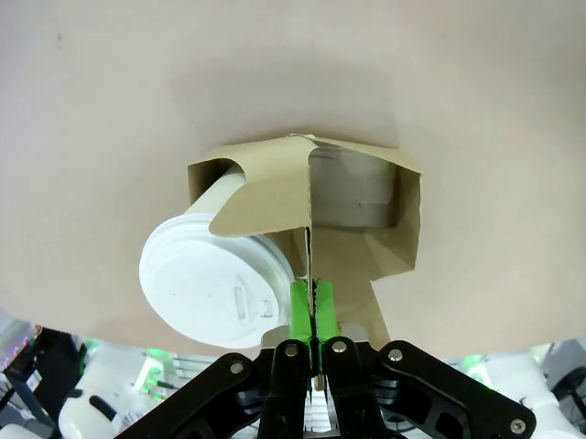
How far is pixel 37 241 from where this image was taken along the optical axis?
0.382 metres

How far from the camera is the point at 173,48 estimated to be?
28.2cm

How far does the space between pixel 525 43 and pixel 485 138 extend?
4.67 inches

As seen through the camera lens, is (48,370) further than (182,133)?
Yes

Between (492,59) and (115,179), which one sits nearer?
(492,59)

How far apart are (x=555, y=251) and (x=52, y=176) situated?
2.132ft

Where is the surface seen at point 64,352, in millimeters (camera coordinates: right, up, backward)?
(-1431, -805, -1626)

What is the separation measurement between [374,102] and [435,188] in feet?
0.352

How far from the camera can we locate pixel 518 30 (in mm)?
242

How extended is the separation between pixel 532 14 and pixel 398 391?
37.9 centimetres

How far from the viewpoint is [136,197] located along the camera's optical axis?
34.5 cm

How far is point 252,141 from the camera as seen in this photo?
1.027 ft

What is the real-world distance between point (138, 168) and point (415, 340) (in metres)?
0.394

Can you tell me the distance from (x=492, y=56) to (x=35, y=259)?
643 millimetres

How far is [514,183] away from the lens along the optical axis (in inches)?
12.03

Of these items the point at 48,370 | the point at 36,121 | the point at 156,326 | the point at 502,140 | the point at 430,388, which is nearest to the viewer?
the point at 430,388

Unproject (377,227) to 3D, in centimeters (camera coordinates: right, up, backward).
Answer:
(8.8, -0.3, -33.7)

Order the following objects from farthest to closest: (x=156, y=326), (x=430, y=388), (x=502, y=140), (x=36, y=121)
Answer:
(x=156, y=326) > (x=36, y=121) > (x=502, y=140) > (x=430, y=388)

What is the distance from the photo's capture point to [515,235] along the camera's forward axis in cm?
32.8

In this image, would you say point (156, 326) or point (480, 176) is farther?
point (156, 326)

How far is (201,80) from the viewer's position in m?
0.294

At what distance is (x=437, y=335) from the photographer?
1.275 ft

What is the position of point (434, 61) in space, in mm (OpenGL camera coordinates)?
(134, 154, -269)
